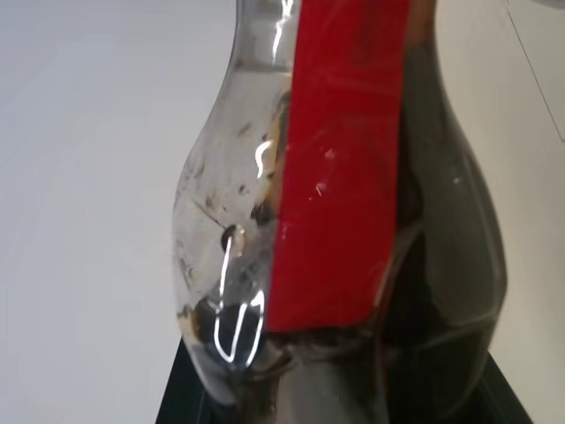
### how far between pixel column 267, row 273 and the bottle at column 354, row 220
The distance is about 2.8 centimeters.

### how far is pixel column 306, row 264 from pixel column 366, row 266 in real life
Estimated: 1.6 centimeters.

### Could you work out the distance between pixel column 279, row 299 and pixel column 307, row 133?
Around 5.3 centimeters, point to point.

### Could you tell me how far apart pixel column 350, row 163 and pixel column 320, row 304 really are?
4.4 centimeters or so.

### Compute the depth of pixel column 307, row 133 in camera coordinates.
It's roughly 10.9 centimeters from the lens.

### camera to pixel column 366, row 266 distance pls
Depth: 9.0 centimeters.

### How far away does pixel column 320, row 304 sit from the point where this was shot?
8.3 centimeters from the camera.

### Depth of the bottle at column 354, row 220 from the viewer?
The bottle at column 354, row 220 sits about 9.7 centimeters away.

